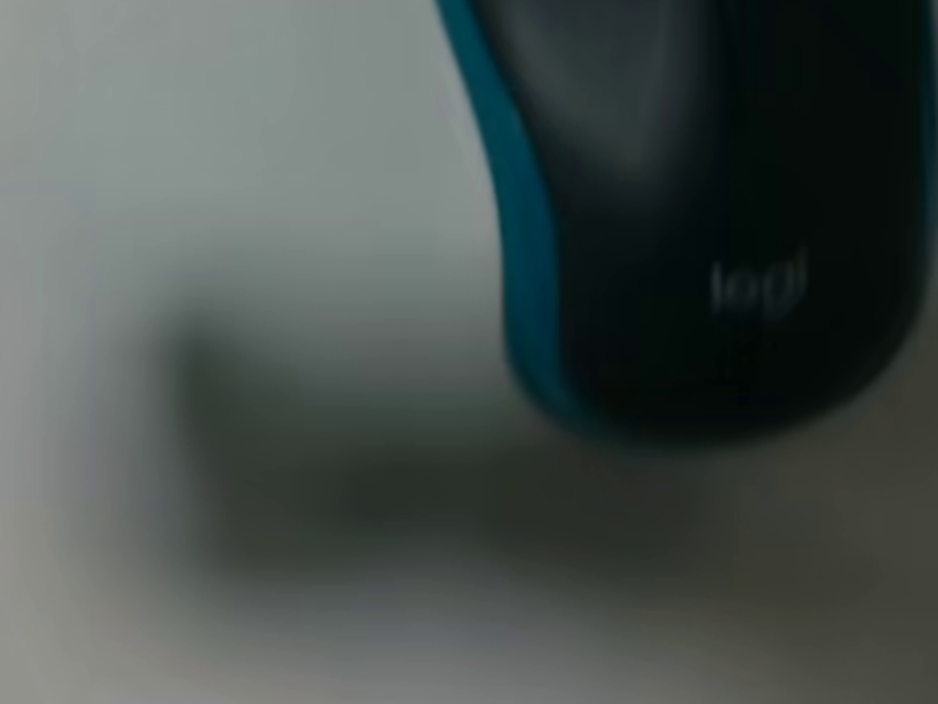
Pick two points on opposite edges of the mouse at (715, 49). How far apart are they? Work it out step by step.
True size ≈ 5.4 cm
Opposite edges: (469, 99), (932, 6)
Size in pixels = √((932 - 469)² + (99 - 6)²) = 472 px
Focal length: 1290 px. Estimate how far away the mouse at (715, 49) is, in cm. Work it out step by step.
Distance from the camera = focal length · true size / size in pixels = 1290 · 5.4 / 472 = 14.8 cm
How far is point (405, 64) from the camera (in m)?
0.18
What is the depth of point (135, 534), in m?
0.20
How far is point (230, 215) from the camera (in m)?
0.19
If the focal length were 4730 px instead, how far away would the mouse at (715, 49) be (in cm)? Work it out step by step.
Distance from the camera = focal length · true size / size in pixels = 4730 · 5.4 / 472 = 54.1 cm
